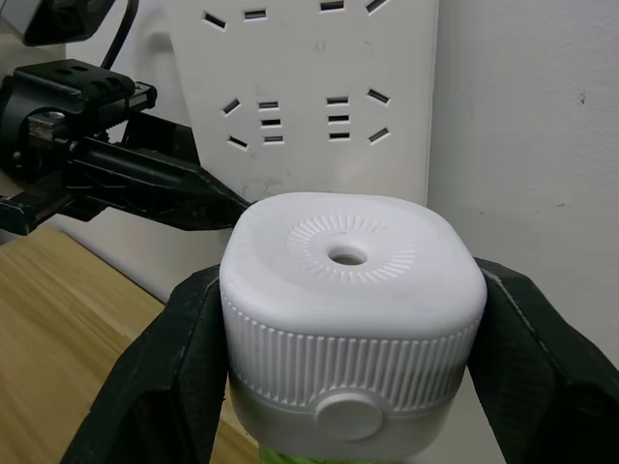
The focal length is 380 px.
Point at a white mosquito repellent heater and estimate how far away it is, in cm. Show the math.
Position in the image: (353, 294)
Endpoints: (226, 323), (475, 330)
Apparent size = √((475 − 226)² + (330 − 323)²) = 249 px
Actual size ≈ 4.8 cm
Distance = focal length × actual size / apparent size = 380 × 4.8 / 249 = 7.3 cm
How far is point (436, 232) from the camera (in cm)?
9.5
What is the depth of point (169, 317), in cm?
7.0
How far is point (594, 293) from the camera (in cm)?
14.8
